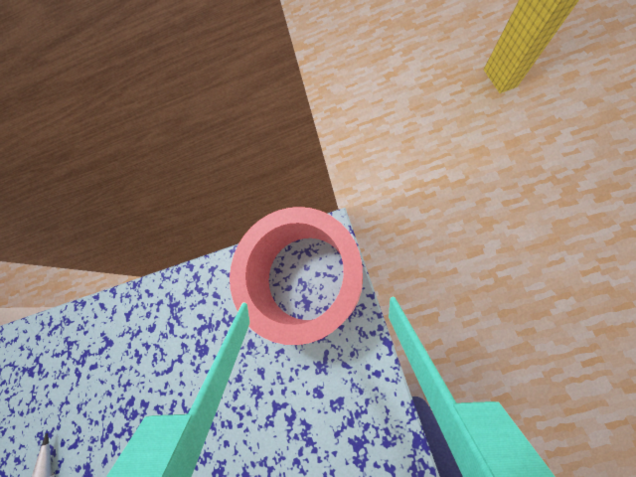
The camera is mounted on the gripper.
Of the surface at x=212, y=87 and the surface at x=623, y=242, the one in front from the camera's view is the surface at x=212, y=87.
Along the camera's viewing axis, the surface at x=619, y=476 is 0.750 m out.
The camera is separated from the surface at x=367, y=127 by 1.229 m.
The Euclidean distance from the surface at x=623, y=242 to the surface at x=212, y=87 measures 1.445 m.
